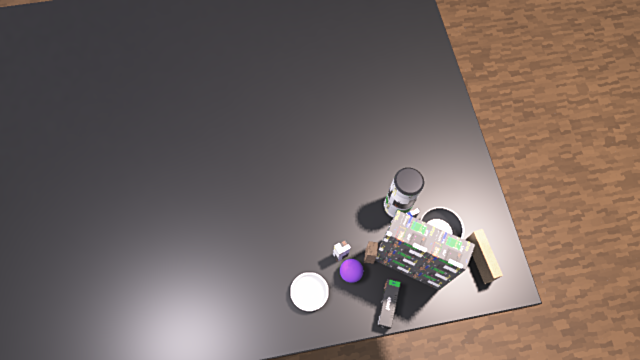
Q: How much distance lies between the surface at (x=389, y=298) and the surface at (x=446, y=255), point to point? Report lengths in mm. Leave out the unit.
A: 168
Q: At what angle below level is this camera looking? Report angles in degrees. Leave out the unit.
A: 68
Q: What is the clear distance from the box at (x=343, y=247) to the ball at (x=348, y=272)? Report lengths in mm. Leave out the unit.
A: 9
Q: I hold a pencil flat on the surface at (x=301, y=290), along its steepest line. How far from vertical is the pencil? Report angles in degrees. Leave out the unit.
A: 90
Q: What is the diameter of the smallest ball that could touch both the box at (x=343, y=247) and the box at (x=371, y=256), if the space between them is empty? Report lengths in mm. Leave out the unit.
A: 32
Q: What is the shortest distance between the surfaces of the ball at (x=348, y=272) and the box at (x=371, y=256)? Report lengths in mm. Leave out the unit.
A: 12
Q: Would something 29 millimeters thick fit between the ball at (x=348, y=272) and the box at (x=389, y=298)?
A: Yes
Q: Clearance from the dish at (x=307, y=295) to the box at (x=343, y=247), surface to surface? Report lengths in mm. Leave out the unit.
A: 45
